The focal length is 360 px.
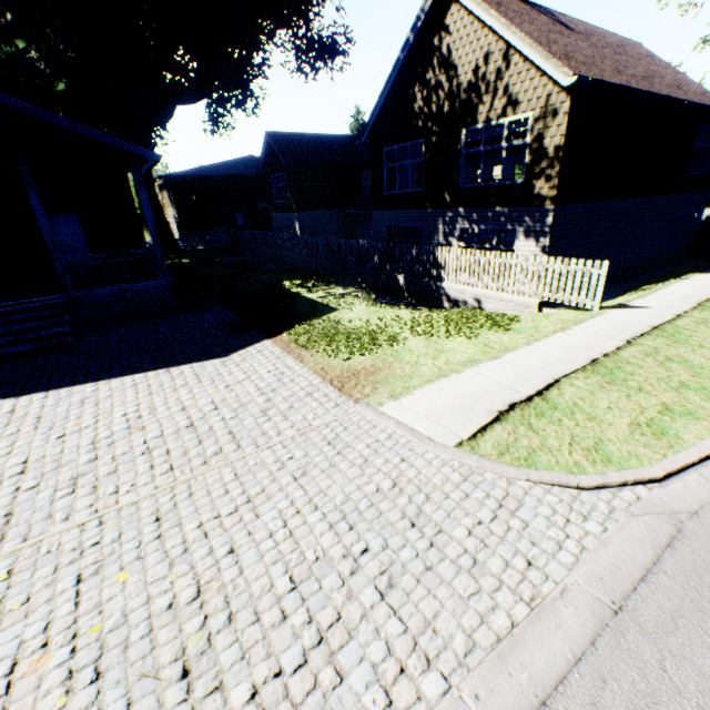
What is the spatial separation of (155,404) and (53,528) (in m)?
2.56

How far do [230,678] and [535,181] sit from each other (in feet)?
47.2

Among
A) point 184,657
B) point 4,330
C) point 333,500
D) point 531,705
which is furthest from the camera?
point 4,330

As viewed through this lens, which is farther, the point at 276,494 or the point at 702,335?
the point at 702,335

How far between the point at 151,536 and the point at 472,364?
217 inches

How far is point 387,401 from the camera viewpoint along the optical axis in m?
5.65

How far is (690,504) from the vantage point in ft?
11.8

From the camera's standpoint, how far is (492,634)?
8.59ft

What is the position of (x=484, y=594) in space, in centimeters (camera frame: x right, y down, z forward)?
(105, 194, 288)

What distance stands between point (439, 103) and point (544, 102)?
4595 millimetres

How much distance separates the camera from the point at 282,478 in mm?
4246

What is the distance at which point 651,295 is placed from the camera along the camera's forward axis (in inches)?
398

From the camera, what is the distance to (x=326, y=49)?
88.2ft

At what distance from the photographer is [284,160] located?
2552 cm

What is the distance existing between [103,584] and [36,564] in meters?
0.86

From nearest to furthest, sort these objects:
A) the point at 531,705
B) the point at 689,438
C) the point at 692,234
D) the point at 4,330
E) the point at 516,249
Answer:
the point at 531,705 → the point at 689,438 → the point at 4,330 → the point at 516,249 → the point at 692,234

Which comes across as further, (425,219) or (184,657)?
(425,219)

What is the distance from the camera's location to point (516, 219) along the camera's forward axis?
42.5ft

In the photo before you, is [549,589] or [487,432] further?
[487,432]

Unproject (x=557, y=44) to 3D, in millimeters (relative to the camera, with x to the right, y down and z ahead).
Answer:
(6666, -10208, 11688)

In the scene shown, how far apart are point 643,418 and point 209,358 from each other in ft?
25.7

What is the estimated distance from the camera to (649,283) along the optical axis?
502 inches

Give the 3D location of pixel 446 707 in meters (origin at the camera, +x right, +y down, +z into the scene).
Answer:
(0.58, 2.24, 2.26)
